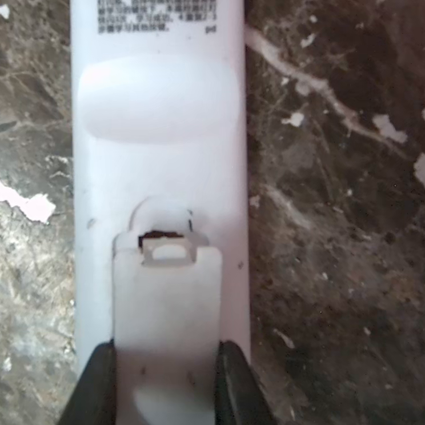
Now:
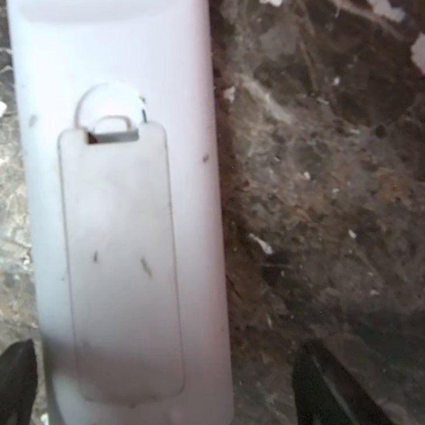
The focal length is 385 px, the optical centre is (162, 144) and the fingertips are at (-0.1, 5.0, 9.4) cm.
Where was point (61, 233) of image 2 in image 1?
[109, 328]
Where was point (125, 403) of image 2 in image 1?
out of view
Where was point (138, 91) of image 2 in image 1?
[186, 204]
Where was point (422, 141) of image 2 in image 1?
out of view
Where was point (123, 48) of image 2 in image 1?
[175, 166]
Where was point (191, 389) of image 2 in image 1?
out of view
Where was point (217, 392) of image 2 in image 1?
out of view
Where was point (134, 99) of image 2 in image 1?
[182, 210]
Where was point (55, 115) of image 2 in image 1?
[112, 220]
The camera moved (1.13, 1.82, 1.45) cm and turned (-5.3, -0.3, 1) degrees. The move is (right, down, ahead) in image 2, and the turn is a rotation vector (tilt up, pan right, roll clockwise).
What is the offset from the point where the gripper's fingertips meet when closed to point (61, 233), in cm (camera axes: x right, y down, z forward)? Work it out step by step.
Match in image 1: (109, 328)
Lens distortion: small, but non-square pixels can throw off triangulation
Depth by eye ≈ 9.0 cm
Right of the camera = (x − centre x) × depth ÷ focal length = (61 − 162) × 9.0 ÷ 385 = -2.4 cm
Down from the camera = (y − centre y) × depth ÷ focal length = (233 − 144) × 9.0 ÷ 385 = 2.1 cm
From the fingertips = (right, down, depth) − fingertips = (-2.4, 2.1, 9.0) − (-0.1, 5.0, 9.4) = (-2.3, -2.9, -0.4) cm
Between the fingers? no
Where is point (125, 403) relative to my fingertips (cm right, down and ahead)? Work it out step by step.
Match in image 1: out of view, so can't triangulate
Depth by eye ≈ 9.1 cm
Right of the camera ≈ -0.9 cm
Down from the camera ≈ 5.7 cm
From the fingertips = (right, down, depth) − fingertips = (-0.9, 5.7, 9.1) − (-0.1, 5.0, 9.4) = (-0.8, 0.7, -0.3) cm
Between the fingers? yes
